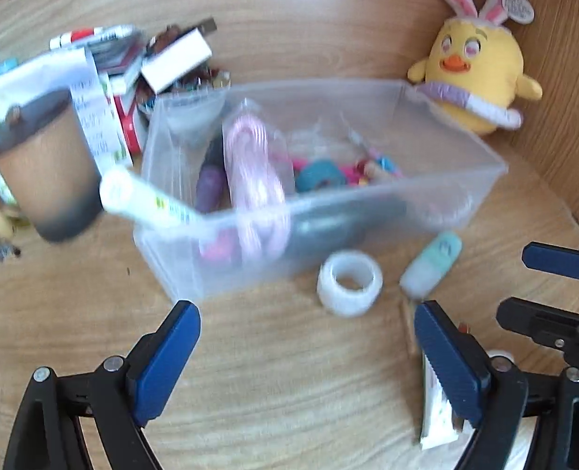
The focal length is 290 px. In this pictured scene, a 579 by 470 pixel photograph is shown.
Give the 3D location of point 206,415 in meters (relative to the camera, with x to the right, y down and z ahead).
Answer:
(-0.049, 0.103, 0.137)

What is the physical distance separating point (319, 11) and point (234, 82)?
15.0 centimetres

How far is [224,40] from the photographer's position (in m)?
0.297

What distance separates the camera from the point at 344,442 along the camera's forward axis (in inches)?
5.06

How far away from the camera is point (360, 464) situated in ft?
0.390

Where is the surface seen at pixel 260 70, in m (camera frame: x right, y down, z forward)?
(-0.042, -0.219, 0.341)

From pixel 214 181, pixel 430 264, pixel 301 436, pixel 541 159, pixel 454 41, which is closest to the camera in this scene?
pixel 301 436

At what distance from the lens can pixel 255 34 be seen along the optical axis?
30.1 cm

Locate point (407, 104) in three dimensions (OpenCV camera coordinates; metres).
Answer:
(0.128, -0.142, 0.273)

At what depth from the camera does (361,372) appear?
156 mm

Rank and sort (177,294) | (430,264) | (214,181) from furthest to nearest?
(214,181) → (430,264) → (177,294)

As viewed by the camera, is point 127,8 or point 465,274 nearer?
point 465,274

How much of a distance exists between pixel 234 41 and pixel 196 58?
8.8 cm

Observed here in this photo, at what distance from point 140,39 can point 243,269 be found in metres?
0.300

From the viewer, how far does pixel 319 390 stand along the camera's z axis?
15.0 cm

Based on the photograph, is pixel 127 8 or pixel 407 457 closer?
pixel 407 457

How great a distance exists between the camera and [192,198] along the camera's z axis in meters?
0.245

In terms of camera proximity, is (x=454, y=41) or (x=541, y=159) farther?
(x=541, y=159)

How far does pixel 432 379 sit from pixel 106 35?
1.197 ft

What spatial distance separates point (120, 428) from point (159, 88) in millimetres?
299

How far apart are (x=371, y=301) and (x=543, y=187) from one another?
34.6 cm

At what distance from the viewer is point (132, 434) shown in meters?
0.046

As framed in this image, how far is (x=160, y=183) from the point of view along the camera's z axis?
174 mm
